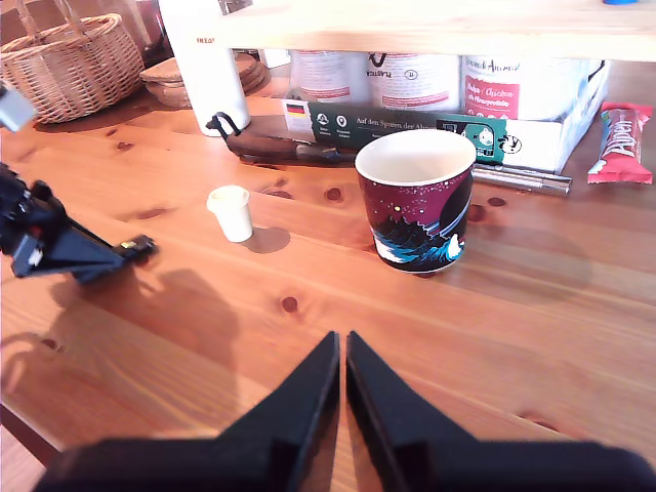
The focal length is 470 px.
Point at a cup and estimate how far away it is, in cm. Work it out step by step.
Pixel: (415, 171)
Edges: (415, 130), (415, 272)
Span in the image = 272 - 130 = 142 px
True span ≈ 10.9 cm
Distance from the camera = focal length * true span / span in the image = 470 * 10.9 / 142 = 36.1 cm
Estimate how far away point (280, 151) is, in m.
0.54
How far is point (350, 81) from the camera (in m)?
0.51
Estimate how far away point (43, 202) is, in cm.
34.7
